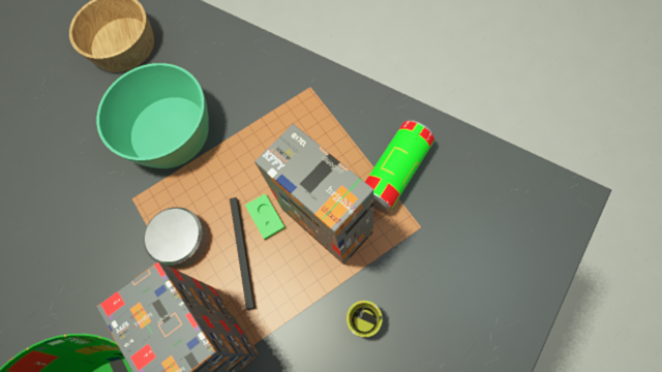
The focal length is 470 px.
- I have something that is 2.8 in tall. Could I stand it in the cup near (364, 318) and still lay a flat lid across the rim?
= No.
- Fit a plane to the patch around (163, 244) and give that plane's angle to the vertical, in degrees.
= 90
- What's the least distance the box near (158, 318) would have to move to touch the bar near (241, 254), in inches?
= 0.8
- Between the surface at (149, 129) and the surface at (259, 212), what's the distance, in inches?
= 9.4
